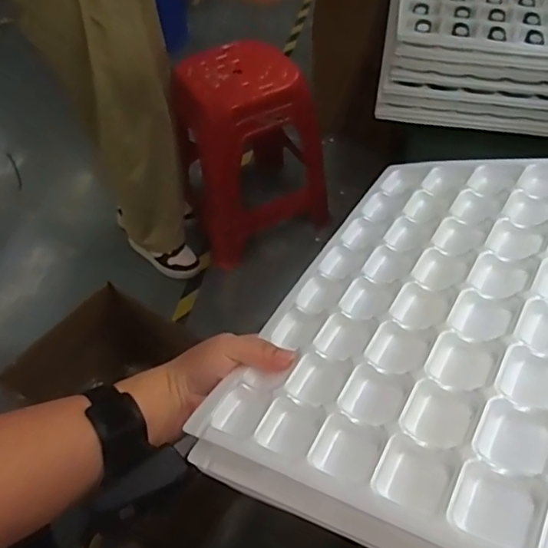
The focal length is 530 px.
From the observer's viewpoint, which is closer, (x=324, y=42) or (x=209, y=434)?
(x=209, y=434)

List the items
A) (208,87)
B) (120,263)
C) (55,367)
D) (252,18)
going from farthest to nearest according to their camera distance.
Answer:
(252,18) > (120,263) > (208,87) > (55,367)

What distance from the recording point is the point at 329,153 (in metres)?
1.834

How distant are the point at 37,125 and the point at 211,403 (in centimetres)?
187.6

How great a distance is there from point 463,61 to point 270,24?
205.9 cm

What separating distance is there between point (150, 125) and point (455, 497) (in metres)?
1.119

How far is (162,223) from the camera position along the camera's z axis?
1453 mm

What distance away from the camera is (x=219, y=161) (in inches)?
52.12

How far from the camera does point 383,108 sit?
67.7 centimetres

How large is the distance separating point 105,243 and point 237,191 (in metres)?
0.442

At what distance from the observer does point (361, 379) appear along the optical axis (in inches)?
14.62

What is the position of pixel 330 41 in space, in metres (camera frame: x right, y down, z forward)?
(0.177, -0.728, 1.678)

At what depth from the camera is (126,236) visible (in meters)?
1.552

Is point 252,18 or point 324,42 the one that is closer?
point 324,42

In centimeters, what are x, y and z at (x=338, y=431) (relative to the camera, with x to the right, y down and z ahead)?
(4.2, 10.3, 34.8)

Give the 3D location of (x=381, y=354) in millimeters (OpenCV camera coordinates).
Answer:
(77, 58, 385)

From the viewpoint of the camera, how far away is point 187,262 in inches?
58.93

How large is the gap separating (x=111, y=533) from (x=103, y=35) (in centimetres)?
95.6

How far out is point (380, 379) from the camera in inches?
14.35

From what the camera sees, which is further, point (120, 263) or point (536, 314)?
point (120, 263)

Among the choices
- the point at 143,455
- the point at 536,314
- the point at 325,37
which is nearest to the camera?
the point at 536,314

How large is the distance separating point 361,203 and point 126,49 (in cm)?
75.0

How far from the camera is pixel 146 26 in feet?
3.648
